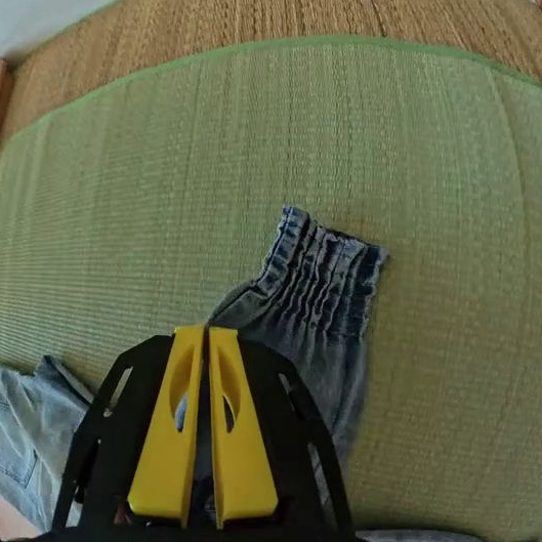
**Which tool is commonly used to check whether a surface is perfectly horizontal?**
A spirit level

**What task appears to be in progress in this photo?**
Handling clothes

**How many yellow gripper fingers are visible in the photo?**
Two

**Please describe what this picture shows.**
A black and yellow gripper is positioned over a blue denim garment with a gathered end, lying on a green woven mat with other denim items nearby.

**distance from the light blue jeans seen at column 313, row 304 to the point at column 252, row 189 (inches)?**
about 4.2 inches

